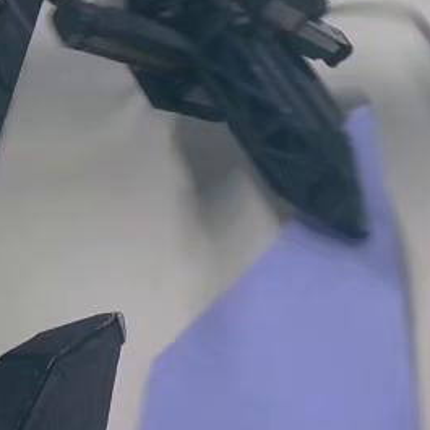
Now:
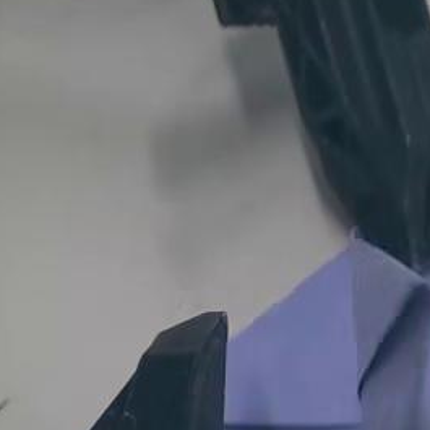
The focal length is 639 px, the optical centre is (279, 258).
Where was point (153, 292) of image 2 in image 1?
[146, 317]
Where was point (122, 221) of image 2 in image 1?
[121, 267]
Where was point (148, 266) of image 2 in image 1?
[141, 298]
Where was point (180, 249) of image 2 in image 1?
[166, 282]
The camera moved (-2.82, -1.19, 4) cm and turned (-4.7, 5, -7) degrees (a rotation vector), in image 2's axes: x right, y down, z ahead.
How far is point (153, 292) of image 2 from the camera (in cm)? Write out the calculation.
Same point in image 1: (146, 317)
Lens distortion: small
Corrected for the turn = (146, 317) rotated by (4.7, -5, 7) degrees = (84, 245)
Shift in x = 84 - 153 = -69 px
Pixels from centre = 84 - 279 = -195 px
Depth = (focal length * move right - pixels from centre * move ahead) / shift = (639 * (-2.82) - (-195) * 4) / (-69) = (-1801.98 - (-780)) / (-69) = -1021.98 / (-69) = 14.8 cm
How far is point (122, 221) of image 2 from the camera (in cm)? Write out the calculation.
Same point in image 1: (121, 267)
Lens distortion: small
Corrected for the turn = (121, 267) rotated by (4.7, -5, 7) degrees = (63, 191)
Shift in x = 63 - 122 = -59 px
Pixels from centre = 63 - 279 = -216 px
Depth = (focal length * move right - pixels from centre * move ahead) / shift = (639 * (-2.82) - (-216) * 4) / (-59) = (-1801.98 - (-864)) / (-59) = -937.98 / (-59) = 15.9 cm
